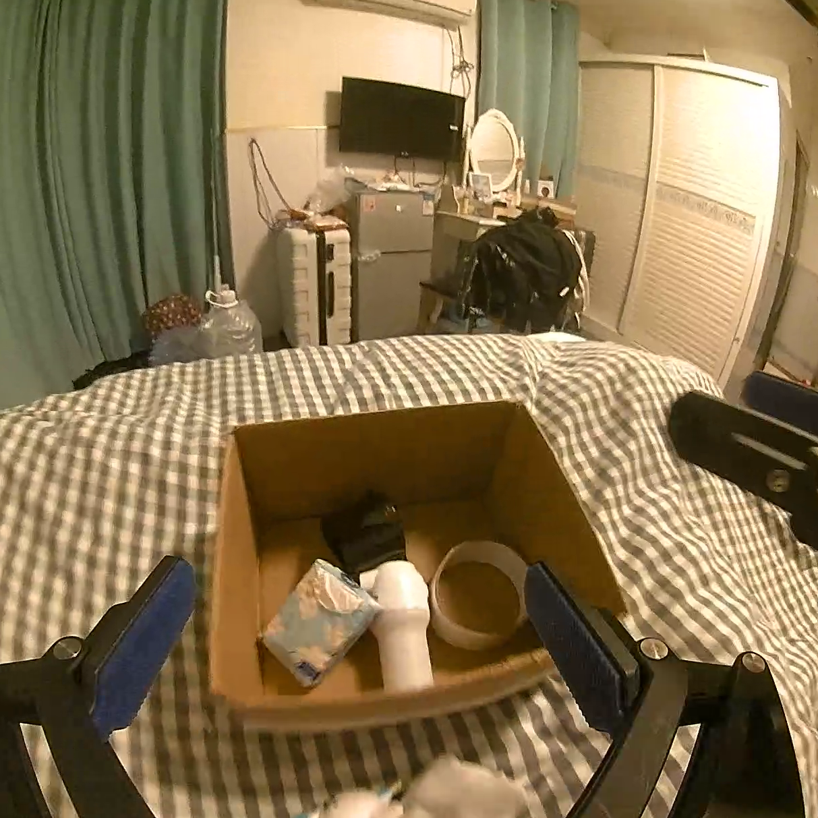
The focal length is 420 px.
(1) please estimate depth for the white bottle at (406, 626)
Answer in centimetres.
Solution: 25.4 cm.
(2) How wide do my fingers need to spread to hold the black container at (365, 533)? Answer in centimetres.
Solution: 5.6 cm.
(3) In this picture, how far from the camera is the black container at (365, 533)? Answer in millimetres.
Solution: 293 mm.
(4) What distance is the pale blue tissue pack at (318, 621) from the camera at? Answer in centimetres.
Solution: 24.5 cm.
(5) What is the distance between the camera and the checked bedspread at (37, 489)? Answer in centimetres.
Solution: 26.5 cm.
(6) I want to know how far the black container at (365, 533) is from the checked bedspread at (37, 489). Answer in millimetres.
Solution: 272 mm.
